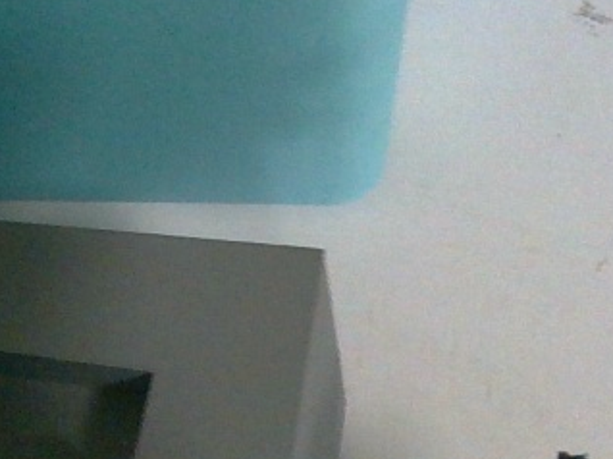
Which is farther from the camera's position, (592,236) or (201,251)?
(592,236)

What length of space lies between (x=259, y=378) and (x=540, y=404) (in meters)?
0.102

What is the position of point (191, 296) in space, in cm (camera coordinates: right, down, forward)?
(-1.6, 0.9, 10.3)

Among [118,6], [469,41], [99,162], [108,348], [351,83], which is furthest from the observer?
[469,41]

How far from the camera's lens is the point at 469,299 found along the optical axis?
0.189 metres

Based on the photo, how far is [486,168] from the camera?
20.5cm

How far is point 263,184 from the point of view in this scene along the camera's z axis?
0.194 meters

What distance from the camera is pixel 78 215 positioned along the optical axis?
0.683 ft

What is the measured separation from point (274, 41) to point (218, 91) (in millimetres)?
20

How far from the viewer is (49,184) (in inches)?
7.89

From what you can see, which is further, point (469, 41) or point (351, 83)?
point (469, 41)

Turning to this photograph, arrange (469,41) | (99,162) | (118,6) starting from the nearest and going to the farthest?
(118,6)
(99,162)
(469,41)

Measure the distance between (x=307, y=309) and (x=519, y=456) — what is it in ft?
0.309

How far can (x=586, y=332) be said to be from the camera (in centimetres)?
18.3

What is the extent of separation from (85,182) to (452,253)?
0.312 ft

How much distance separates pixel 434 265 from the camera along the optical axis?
194 millimetres

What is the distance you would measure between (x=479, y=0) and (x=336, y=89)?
0.094 m

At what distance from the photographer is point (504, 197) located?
20.1 cm

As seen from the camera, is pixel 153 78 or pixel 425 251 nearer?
pixel 153 78

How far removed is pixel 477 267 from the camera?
7.58 inches

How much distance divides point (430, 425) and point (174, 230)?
8.3cm

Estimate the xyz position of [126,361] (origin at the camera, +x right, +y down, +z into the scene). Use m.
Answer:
(-0.024, 0.017, 0.099)

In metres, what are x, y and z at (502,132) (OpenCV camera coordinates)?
(0.051, -0.025, 0.209)
